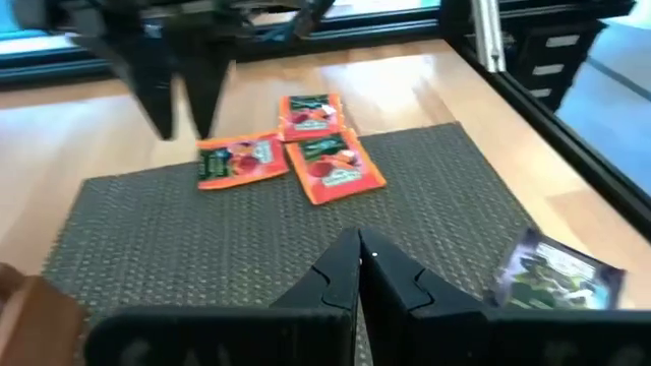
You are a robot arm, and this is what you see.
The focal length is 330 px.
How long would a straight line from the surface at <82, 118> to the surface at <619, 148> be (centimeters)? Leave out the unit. 190.3
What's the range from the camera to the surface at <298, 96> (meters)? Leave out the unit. 0.372
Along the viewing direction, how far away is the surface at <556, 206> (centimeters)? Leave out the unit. 25.3
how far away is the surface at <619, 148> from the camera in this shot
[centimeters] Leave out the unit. 144.2
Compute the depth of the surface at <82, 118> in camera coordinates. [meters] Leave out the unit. 0.365
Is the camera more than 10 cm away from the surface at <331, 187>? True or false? True
